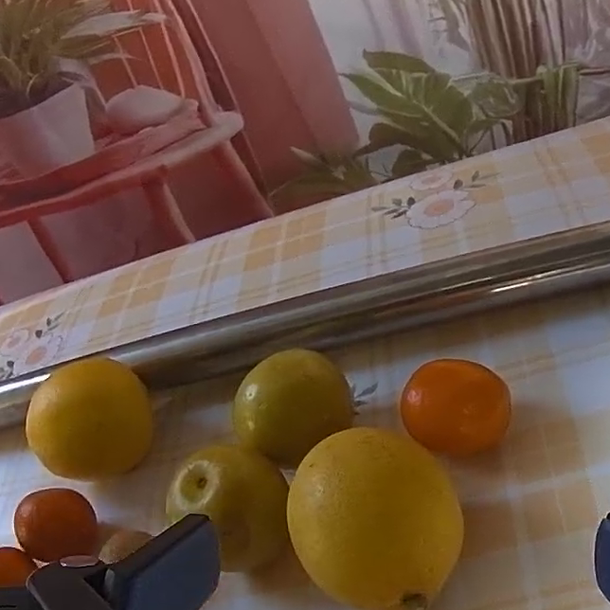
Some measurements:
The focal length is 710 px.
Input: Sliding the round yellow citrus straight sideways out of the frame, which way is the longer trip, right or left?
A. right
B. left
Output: A.
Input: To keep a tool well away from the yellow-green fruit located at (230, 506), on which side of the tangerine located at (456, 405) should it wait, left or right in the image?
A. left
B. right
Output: B.
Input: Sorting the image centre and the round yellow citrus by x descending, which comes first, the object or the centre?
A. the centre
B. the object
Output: A.
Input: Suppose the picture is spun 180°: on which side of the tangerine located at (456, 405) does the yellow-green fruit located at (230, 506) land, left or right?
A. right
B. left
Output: A.
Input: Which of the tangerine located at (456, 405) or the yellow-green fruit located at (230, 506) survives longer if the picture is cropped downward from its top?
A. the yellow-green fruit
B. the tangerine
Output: A.
